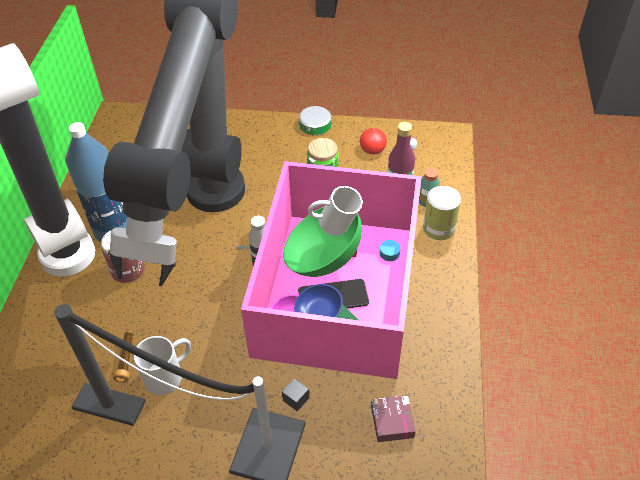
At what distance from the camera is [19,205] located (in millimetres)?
1591

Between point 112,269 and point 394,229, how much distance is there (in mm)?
636

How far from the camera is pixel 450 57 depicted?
330.5 centimetres

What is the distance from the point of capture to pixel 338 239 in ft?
5.189

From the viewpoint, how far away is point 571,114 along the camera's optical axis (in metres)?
3.035

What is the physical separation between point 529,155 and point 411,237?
161.1cm

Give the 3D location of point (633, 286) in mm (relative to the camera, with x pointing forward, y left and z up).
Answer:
(2452, -1062, -158)

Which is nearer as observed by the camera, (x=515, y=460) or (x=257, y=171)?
(x=257, y=171)

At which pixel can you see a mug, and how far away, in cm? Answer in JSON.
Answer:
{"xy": [163, 352], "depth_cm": 142.8}

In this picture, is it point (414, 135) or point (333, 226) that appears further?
point (414, 135)

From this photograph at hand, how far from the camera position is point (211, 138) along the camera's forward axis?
1606 millimetres

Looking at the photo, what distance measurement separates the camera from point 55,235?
152.5 centimetres

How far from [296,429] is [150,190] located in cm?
51.2

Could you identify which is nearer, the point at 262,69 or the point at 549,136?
the point at 549,136

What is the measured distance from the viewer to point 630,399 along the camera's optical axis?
7.150ft

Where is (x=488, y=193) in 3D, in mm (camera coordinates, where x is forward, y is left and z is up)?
(2744, -639, 176)

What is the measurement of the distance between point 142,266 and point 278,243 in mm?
304

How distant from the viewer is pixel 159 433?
1359 mm
